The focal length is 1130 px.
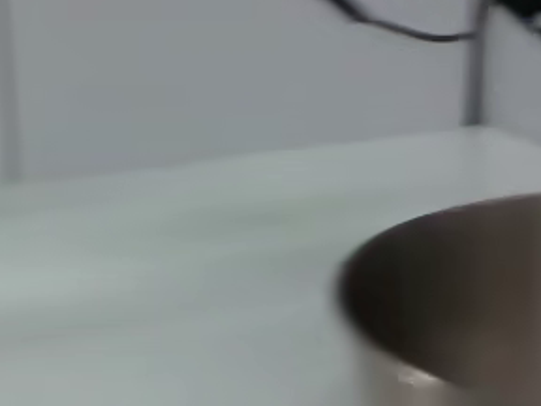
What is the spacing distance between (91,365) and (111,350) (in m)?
0.023

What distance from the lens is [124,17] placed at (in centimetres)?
96.4

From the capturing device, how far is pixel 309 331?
2.184 ft

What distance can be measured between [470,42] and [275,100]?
19.4 centimetres

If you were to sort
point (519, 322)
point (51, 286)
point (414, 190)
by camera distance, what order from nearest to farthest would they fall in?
1. point (519, 322)
2. point (51, 286)
3. point (414, 190)

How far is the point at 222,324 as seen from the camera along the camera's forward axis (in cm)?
69.3

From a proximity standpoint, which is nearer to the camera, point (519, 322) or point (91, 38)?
point (519, 322)

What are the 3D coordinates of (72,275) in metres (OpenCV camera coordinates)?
(-0.136, 0.050, 0.771)

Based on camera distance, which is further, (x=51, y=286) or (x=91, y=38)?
(x=91, y=38)

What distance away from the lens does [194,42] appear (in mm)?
996

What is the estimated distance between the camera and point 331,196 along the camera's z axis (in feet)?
3.062

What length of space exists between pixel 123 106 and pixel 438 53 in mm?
315

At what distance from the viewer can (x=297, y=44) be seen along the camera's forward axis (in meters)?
1.038

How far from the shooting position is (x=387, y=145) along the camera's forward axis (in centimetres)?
109.2

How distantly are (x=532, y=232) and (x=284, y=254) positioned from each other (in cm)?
28.3

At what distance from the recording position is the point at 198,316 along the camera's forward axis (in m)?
0.702

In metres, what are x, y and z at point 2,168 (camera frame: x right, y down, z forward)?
(-0.227, -0.030, 0.956)

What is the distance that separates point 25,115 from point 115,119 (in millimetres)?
80

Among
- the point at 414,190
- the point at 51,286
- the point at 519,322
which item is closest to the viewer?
the point at 519,322

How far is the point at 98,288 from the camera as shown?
0.744 m

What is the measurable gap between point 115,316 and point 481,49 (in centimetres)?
52.5

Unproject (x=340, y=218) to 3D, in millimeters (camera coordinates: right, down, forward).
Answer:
(54, 12, 869)
